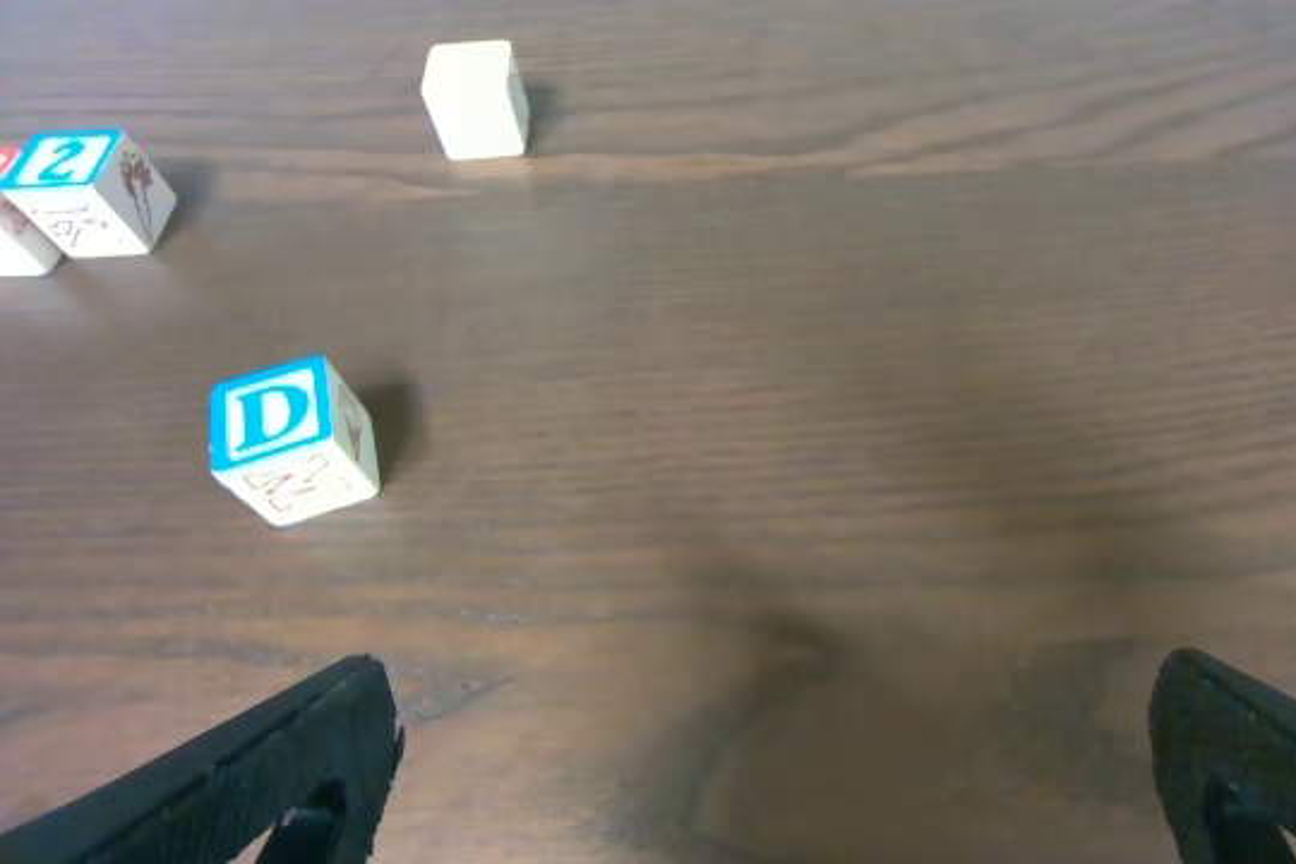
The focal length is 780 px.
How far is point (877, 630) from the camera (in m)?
0.20
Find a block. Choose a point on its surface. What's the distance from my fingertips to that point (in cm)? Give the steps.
Where the fingertips would meet: pixel (759, 714), depth ≈ 9.5 cm
Block: pixel (291, 428), depth ≈ 19.6 cm
Ahead = object depth − fingertip depth = 19.6 − 9.5 = 10.1 cm
Right of the fingertips ≈ -11.9 cm
Down from the fingertips ≈ -3.5 cm
Distance = √(ahead² + right² + down²) = √(10.1² + (-11.9)² + (-3.5)²) = 16.0 cm
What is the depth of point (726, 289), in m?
0.26
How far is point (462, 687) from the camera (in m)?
0.19
